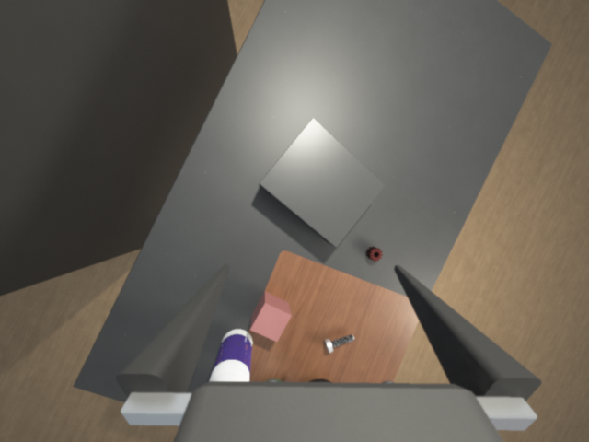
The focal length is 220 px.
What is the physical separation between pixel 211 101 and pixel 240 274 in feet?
2.96

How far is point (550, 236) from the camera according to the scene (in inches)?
63.18

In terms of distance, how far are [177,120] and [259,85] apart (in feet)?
1.86

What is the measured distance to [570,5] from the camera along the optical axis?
4.935 ft

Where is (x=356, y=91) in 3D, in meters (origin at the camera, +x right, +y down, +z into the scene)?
(0.114, -0.237, 0.395)

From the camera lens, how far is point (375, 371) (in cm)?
43.7

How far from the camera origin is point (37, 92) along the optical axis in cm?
36.0

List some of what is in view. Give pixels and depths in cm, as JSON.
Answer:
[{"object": "box", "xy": [322, 183], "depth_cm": 34.2}, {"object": "gear", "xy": [375, 254], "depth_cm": 41.3}, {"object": "bolt", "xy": [338, 342], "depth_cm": 40.6}, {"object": "bottle", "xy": [234, 357], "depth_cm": 31.8}, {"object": "cube", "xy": [271, 317], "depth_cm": 34.9}]

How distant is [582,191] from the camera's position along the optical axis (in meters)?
1.62

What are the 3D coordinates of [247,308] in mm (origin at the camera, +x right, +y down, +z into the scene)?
(-86, 160, 393)

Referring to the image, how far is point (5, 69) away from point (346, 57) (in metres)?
0.52

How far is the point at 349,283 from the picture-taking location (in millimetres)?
417

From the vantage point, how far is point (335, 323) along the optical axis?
41.8cm

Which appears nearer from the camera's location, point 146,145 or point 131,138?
point 131,138

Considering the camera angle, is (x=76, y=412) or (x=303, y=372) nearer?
(x=303, y=372)

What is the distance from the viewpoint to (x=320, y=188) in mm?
342

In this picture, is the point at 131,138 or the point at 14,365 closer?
the point at 131,138

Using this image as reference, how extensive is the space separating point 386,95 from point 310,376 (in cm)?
55.2
